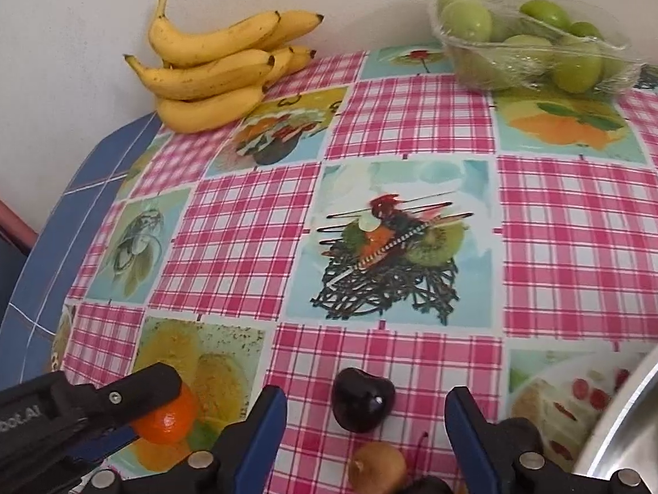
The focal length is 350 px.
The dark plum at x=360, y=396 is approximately 1.1 inches in width.
